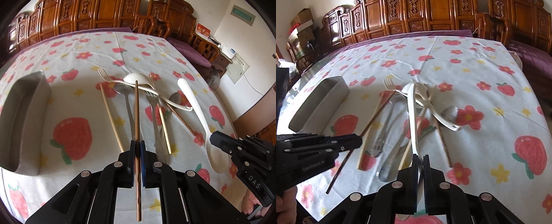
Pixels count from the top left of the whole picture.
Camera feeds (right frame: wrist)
Query: What's the distance to point (518, 124) from the camera position in cm?
Result: 19.6 cm
Query: Can you tell how much farther the camera is from the tray @ (321, 105) than from point (430, 198) in cm?
Result: 20.5 cm
Query: Can you tell how far point (513, 181) is from the camera in cm?
Result: 13.5 cm
Query: What's the depth to point (365, 63) in cm?
Result: 49.5 cm
Query: Which sits further from the lens, point (381, 181) or point (427, 123)?
Result: Point (427, 123)
Query: camera to point (452, 156) distance pls
I need it in cm.
Result: 18.6 cm
Query: Judging from the image, how far is point (365, 63) from the tray @ (321, 105) in cm?
Result: 28.8 cm
